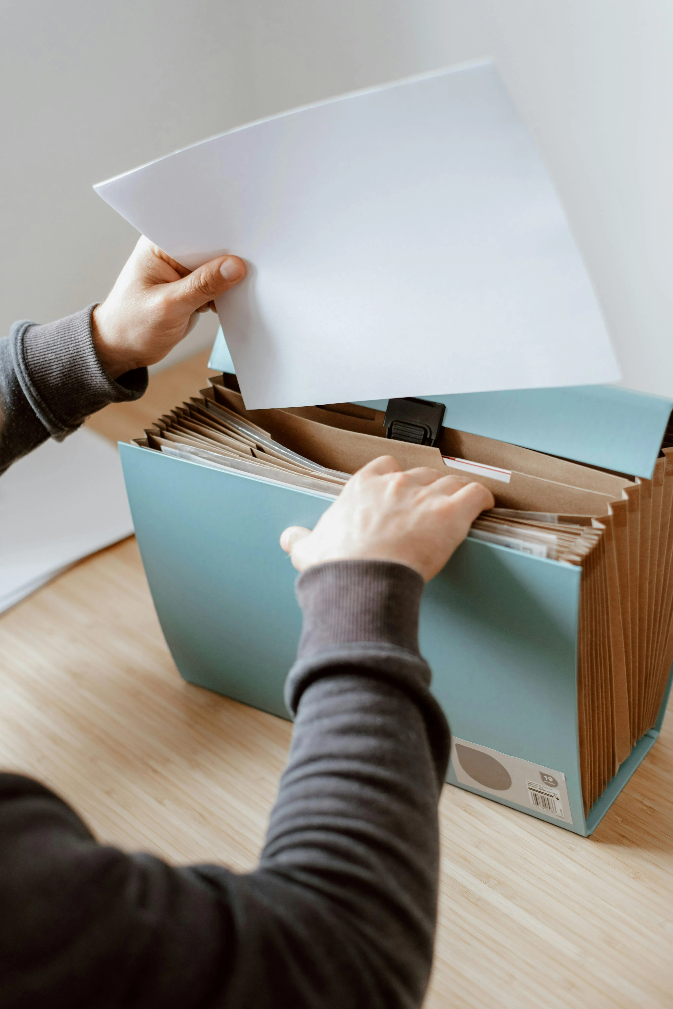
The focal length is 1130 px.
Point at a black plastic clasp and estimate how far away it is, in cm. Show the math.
Position in the image: (414, 421)
Edge pixels: (384, 419), (440, 422)
Span in pixels = sqrt((440 - 384)**2 + (422 - 419)**2) = 56 px
Actual span ~ 3.5 cm
Distance from the camera = focal length * actual span / span in pixels = 1130 * 3.5 / 56 = 70.6 cm
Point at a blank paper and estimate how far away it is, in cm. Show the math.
Position in the image: (382, 248)
Edge pixels: (96, 188), (591, 289)
Span in pixels = sqrt((591 - 96)**2 + (289 - 188)**2) = 505 px
Actual span ~ 27.0 cm
Distance from the camera = focal length * actual span / span in pixels = 1130 * 27.0 / 505 = 60.4 cm
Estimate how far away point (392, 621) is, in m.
0.525
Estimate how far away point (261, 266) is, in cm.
64.8
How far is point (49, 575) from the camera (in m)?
0.937
